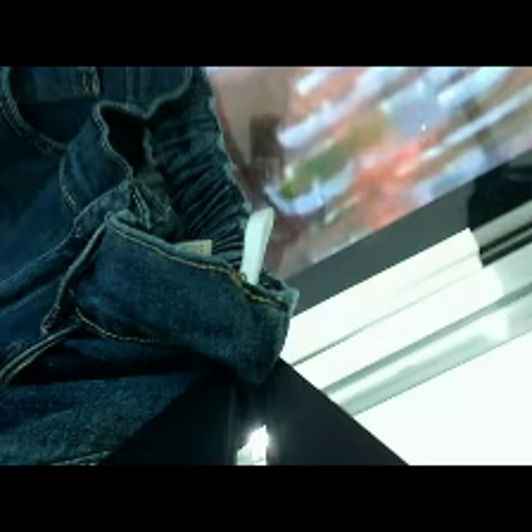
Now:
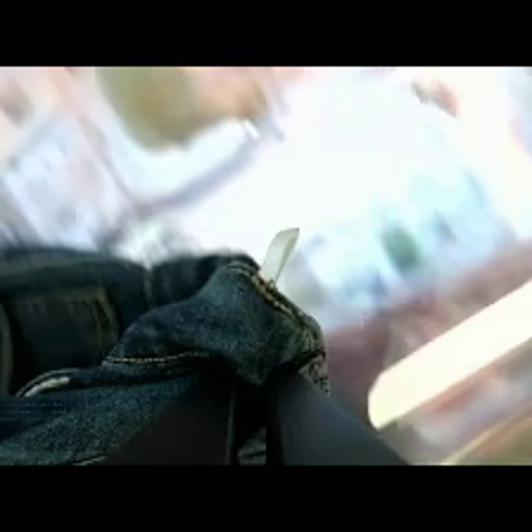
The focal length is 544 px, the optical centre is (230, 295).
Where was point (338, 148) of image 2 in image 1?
out of view
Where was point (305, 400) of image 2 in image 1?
on the gripper
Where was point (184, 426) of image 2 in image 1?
on the gripper
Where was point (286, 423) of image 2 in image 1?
on the gripper
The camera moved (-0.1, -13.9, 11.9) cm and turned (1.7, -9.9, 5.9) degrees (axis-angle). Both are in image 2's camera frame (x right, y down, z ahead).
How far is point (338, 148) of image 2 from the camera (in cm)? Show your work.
Same point in image 1: out of view, so can't triangulate
Estimated depth ≈ 19.0 cm
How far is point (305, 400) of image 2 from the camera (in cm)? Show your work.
Same point in image 1: it moves with the camera, so can't triangulate
Estimated depth ≈ 12.6 cm
